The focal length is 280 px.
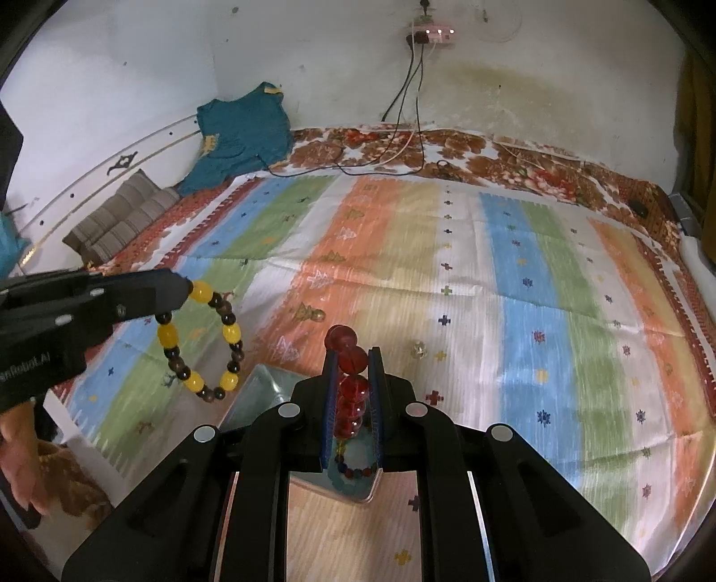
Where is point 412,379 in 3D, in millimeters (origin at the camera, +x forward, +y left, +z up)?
(298, -63, -98)

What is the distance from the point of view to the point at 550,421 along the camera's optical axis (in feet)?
0.770

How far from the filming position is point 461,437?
69 mm

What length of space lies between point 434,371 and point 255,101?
1204 mm

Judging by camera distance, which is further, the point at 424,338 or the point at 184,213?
the point at 184,213

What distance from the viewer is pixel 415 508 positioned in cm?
18.9

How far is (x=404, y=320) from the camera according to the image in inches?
14.24

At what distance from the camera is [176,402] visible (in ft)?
0.888

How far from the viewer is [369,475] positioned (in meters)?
0.220

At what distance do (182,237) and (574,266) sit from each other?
0.873 metres

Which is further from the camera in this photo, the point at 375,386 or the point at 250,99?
the point at 250,99

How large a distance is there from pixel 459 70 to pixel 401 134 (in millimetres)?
342

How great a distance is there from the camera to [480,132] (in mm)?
806

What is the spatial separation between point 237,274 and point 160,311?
36.0 centimetres

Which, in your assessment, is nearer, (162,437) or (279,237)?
(162,437)

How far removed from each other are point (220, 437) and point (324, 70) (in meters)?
1.185

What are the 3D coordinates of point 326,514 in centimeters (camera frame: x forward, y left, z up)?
(19.1, 2.9, -20.3)

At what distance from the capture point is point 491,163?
727 mm

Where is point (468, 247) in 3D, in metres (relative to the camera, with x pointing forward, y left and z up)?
(0.461, -0.200, 0.080)

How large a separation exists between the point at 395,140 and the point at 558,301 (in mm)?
768

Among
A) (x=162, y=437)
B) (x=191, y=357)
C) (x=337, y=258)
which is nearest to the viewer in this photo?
(x=162, y=437)

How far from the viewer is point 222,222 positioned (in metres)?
0.593

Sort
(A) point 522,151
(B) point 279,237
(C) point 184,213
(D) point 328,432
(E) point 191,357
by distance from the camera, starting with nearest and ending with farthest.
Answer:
(D) point 328,432 < (E) point 191,357 < (B) point 279,237 < (C) point 184,213 < (A) point 522,151
